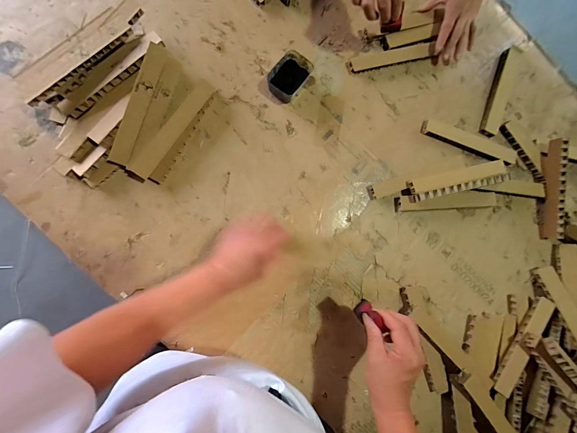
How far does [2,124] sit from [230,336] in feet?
1.785

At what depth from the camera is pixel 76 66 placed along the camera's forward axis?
464mm

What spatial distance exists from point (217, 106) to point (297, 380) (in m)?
0.526

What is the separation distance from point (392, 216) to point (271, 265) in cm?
25.5

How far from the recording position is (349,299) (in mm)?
542

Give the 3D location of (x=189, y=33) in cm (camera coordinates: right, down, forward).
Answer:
(-18.7, -34.7, 54.7)

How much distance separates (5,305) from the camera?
1.112 meters

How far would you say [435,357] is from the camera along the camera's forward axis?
53.7cm

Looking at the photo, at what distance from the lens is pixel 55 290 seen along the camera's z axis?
46.08 inches

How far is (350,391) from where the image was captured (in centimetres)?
53.3

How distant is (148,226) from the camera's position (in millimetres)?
516

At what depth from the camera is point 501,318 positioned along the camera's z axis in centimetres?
57.2

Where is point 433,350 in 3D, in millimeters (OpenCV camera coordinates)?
(268, 247, 533)

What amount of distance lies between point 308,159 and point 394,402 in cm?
40.9

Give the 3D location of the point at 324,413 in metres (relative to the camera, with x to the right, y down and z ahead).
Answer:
(0.065, 0.355, 0.521)

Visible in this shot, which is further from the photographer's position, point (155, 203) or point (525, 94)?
point (525, 94)

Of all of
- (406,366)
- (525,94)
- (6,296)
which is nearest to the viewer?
(406,366)

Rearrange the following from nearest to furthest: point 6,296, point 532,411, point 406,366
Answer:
point 406,366
point 532,411
point 6,296

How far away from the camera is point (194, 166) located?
53.0 centimetres

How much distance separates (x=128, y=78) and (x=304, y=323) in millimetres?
531

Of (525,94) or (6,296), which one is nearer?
(525,94)

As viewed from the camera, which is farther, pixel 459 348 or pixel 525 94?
pixel 525 94

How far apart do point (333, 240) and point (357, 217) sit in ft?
0.213
